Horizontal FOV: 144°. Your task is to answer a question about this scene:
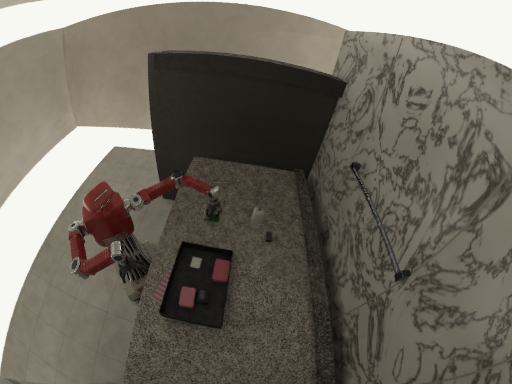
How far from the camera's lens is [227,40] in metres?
2.697

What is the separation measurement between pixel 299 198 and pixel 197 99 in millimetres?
1287

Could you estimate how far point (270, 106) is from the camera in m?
1.723

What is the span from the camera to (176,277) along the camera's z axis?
1082 millimetres

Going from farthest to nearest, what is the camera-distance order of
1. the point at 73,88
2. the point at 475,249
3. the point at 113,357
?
the point at 73,88 → the point at 113,357 → the point at 475,249

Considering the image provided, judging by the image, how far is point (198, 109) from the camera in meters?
1.750

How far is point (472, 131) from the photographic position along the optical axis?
40.8 centimetres

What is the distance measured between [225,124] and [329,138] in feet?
3.249

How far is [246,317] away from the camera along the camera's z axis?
3.304ft

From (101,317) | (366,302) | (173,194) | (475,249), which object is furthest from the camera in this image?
(173,194)

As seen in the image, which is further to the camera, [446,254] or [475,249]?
[446,254]

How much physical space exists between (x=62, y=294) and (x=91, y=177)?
195.8 cm

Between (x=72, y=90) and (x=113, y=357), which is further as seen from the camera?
(x=72, y=90)

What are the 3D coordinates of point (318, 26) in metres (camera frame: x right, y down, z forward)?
(1.016, -2.690, 2.446)

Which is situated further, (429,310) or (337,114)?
(337,114)

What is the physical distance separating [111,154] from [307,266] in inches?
145.59

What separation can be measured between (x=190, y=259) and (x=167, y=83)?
4.955 ft

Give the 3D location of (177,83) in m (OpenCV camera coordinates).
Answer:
(-0.705, -0.975, 1.565)

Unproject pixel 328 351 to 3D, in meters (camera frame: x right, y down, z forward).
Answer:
(0.411, 0.905, 0.860)

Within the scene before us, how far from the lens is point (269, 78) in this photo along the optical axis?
1492mm

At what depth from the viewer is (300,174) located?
6.583 ft

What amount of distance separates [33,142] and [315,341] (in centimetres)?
539.5

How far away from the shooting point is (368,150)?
114.0cm
